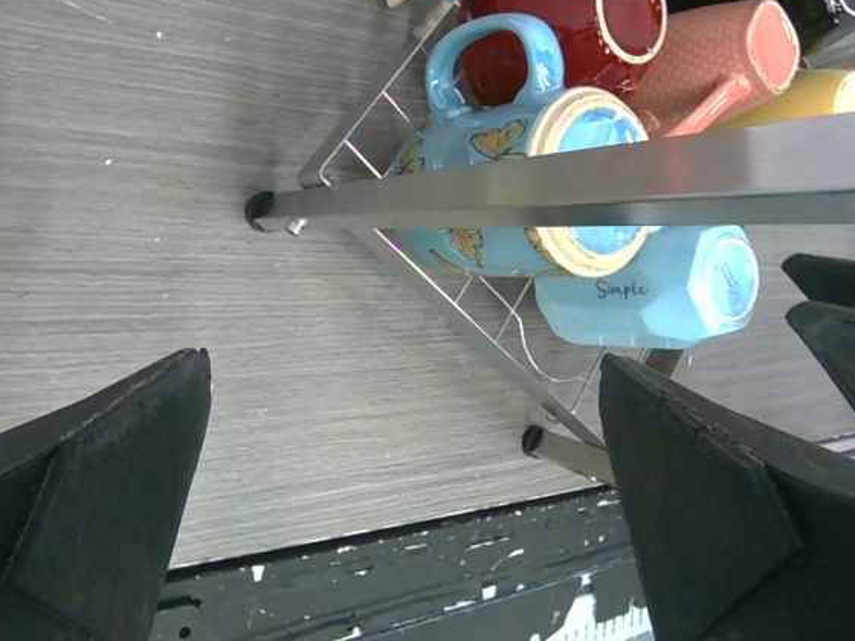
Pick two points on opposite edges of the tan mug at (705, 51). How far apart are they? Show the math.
True size ≈ 6.8 cm
Edge pixels: (688, 11), (733, 115)
Size in pixels = √((733 - 688)² + (115 - 11)²) = 113 px
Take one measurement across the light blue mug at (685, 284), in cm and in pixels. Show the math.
True size ≈ 12.5 cm
Edge pixels: (552, 327), (757, 261)
Size in pixels = √((757 - 552)² + (327 - 261)²) = 215 px
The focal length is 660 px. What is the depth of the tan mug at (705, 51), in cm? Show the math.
Depth = focal length · true size / size in pixels = 660 · 6.8 / 113 = 39.7 cm
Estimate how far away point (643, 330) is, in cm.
36.9
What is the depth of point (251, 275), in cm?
37.6
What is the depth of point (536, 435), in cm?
48.5
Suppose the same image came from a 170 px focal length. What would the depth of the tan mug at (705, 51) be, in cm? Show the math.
Depth = focal length · true size / size in pixels = 170 · 6.8 / 113 = 10.2 cm
